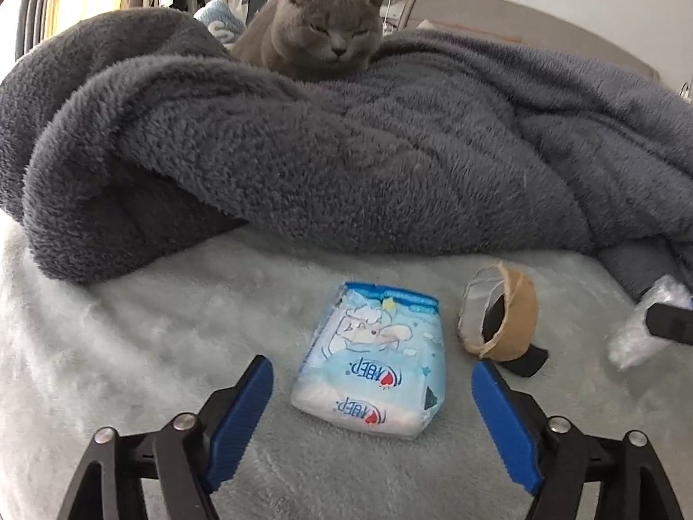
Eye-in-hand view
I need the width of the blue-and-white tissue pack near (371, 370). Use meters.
About 0.058 meters.
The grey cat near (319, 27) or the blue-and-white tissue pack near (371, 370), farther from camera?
That's the grey cat.
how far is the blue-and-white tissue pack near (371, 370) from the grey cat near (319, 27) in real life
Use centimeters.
27.0 centimeters
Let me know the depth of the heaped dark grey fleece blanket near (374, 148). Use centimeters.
17.3 centimeters or so.
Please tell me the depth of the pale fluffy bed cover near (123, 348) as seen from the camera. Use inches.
About 4.3 inches from the camera.
